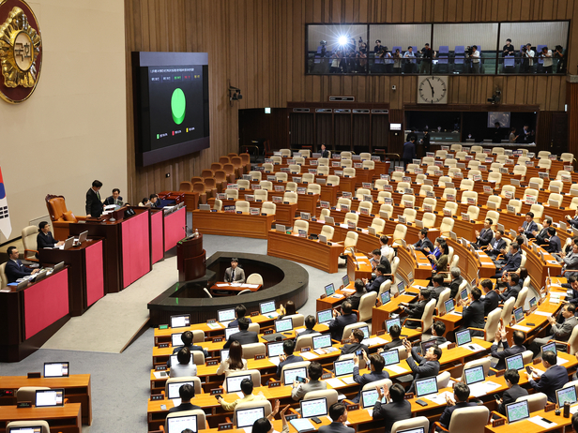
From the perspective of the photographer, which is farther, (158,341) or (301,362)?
(158,341)

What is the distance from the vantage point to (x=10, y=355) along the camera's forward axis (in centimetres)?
1026

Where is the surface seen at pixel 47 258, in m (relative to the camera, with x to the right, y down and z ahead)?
(-4.11, 0.71, 11.57)

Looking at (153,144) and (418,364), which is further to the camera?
(153,144)

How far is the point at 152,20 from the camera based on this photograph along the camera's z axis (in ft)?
64.8

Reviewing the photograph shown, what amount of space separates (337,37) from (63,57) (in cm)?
1475

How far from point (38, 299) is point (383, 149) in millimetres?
19933

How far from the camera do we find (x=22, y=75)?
553 inches

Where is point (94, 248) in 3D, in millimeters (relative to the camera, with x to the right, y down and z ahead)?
(-3475, 578, 12133)

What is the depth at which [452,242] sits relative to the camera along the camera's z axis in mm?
15008

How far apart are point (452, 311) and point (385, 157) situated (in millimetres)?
16648

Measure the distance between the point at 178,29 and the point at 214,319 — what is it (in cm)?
1264

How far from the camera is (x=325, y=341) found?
932 centimetres

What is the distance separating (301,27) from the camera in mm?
27797

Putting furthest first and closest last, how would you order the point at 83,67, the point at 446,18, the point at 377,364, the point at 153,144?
the point at 446,18 > the point at 153,144 > the point at 83,67 > the point at 377,364

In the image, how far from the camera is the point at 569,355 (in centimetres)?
889

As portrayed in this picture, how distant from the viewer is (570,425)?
7.10m

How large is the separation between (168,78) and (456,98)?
39.5 feet

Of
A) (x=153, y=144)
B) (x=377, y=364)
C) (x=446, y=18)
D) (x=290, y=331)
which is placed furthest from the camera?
(x=446, y=18)

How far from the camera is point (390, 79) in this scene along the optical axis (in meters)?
27.3

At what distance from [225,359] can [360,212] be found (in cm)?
931

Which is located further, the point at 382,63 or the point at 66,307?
the point at 382,63

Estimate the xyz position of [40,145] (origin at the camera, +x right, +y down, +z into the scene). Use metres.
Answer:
(-5.43, -1.55, 14.86)
